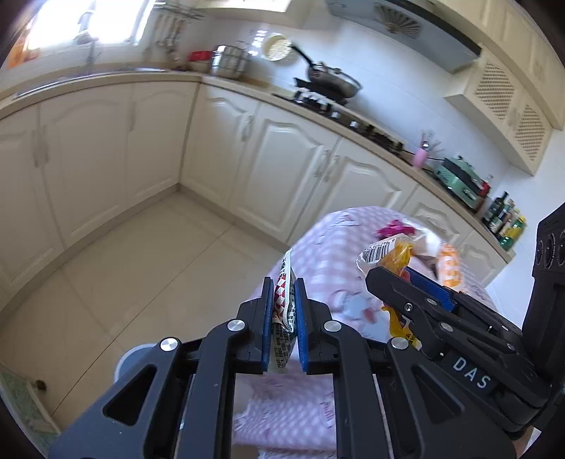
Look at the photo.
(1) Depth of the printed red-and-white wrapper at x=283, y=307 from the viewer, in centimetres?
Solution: 9.9 centimeters
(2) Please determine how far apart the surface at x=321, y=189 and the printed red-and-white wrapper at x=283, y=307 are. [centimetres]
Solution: 94.1 centimeters
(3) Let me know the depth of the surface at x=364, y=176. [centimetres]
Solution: 88.8 centimeters
